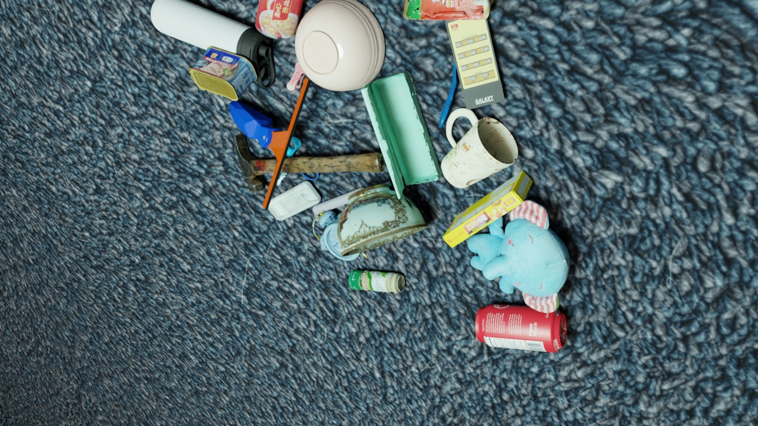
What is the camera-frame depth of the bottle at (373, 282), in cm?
106.7
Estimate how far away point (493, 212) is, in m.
0.85
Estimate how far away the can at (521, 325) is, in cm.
93.8
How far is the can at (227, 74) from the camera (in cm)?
92.1
